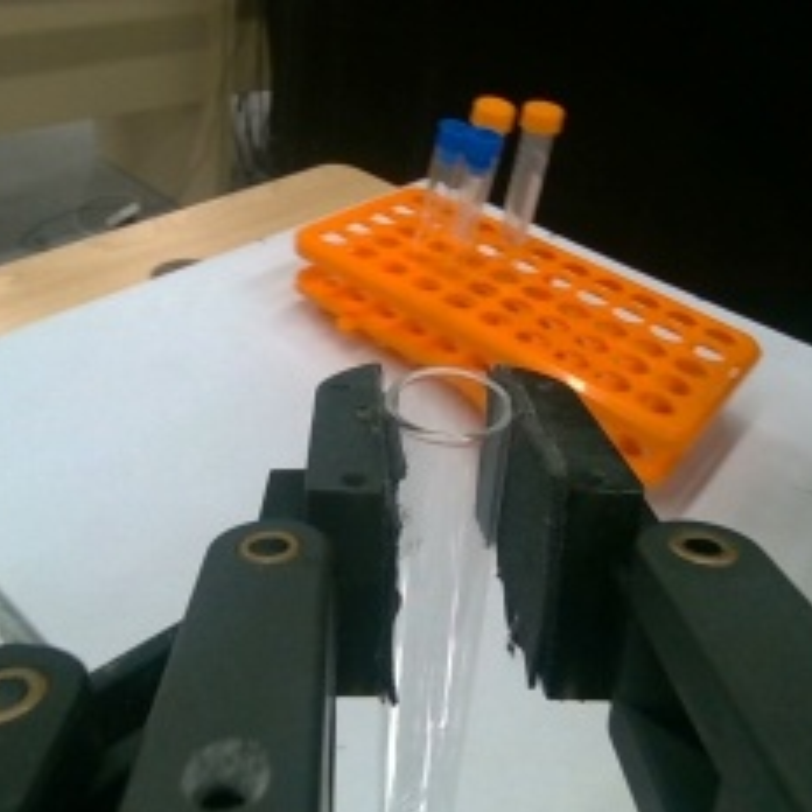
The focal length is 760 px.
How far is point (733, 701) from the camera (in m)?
0.055
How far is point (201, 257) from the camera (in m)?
0.539
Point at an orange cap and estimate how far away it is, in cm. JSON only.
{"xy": [544, 113], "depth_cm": 41.0}
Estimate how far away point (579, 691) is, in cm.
8.6
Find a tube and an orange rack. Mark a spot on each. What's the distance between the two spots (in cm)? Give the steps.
Tube: at (425, 775), depth ≈ 11.7 cm
Orange rack: at (488, 306), depth ≈ 39.9 cm
Gap in the image plane ≈ 12.8 cm
Depth gap = 39.9 − 11.7 = 28.2 cm
Distance = √(gap in the image plane² + depth gap²) = √(12.8² + 28.2²) = 31.0 cm
